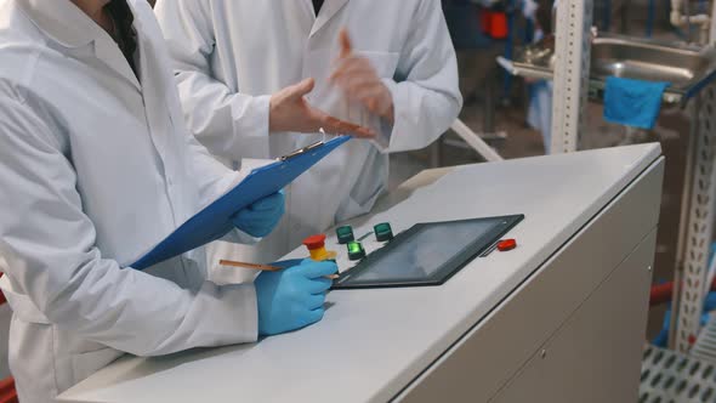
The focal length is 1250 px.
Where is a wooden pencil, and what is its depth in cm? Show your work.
Pixel: (261, 267)
Edge pixels: (219, 261), (337, 277)
Size in pixels = √((337 - 219)² + (277 - 261)²) = 119 px
Real size ≈ 15.0 cm
Distance = focal length × real size / size in pixels = 1250 × 15.0 / 119 = 157.6 cm
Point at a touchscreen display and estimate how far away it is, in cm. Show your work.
Pixel: (427, 250)
Edge pixels: (350, 282), (504, 219)
Size in pixels = √((504 - 350)² + (282 - 219)²) = 166 px
Real size ≈ 22.7 cm
Distance = focal length × real size / size in pixels = 1250 × 22.7 / 166 = 170.9 cm
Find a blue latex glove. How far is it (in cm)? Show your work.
Pixel: (291, 295)
Edge pixels: (259, 325), (333, 262)
Size in pixels = √((333 - 259)² + (325 - 262)²) = 97 px
Real size ≈ 11.8 cm
Distance = focal length × real size / size in pixels = 1250 × 11.8 / 97 = 152.1 cm
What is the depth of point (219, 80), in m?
1.998
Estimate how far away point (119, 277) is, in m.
1.428
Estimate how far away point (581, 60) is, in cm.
240.9
